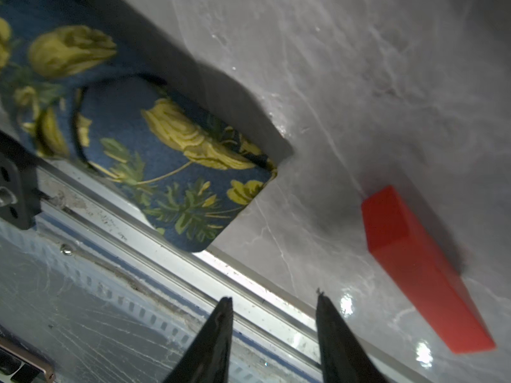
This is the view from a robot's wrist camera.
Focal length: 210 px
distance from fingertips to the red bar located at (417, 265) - 6.1 centimetres.
